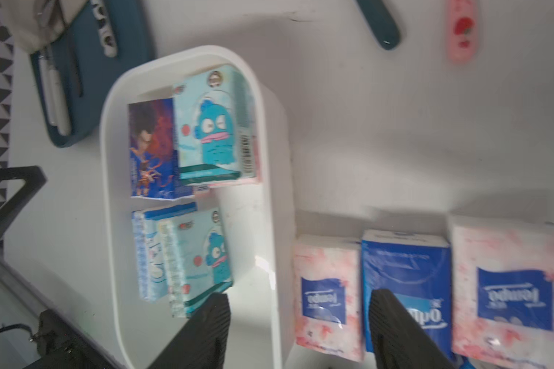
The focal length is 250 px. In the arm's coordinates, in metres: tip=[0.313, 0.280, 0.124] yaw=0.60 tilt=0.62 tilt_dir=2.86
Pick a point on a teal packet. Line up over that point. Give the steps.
Teal packet: at (207, 127)
Spot straight below the gripper: (338, 227)
Offset right in the image ≈ -0.078 m
Offset up in the image ≈ 0.069 m
Image right, in the arm's axes = (cos(yaw), sin(yaw)) = (cos(0.60), sin(0.60)) = (0.825, 0.565)
Image up, in the arm's axes = (-sin(yaw), cos(yaw)) = (-0.565, 0.825)
Move = offset right · image right + offset up · image up = -0.078 · (0.825, 0.565) + 0.069 · (-0.565, 0.825) = (-0.103, 0.013) m
Target = tip + move = (0.313, 0.280) + (-0.103, 0.013) = (0.210, 0.293) m
Distance to move = √((-0.103)² + 0.013²) = 0.104 m
Lined up to begin with (within 0.02 m)? 0.104 ≥ 0.02, so no
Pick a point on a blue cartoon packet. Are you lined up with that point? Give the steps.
Blue cartoon packet: at (152, 146)
Spot straight below the gripper: (338, 227)
Offset right in the image ≈ -0.135 m
Offset up in the image ≈ 0.057 m
Image right, in the arm's axes = (cos(yaw), sin(yaw)) = (cos(0.60), sin(0.60)) = (0.825, 0.565)
Image up, in the arm's axes = (-sin(yaw), cos(yaw)) = (-0.565, 0.825)
Move = offset right · image right + offset up · image up = -0.135 · (0.825, 0.565) + 0.057 · (-0.565, 0.825) = (-0.144, -0.029) m
Target = tip + move = (0.313, 0.280) + (-0.144, -0.029) = (0.169, 0.251) m
Distance to move = √((-0.144)² + (-0.029)²) = 0.147 m
Lined up (within 0.02 m)? 0.147 ≥ 0.02, so no
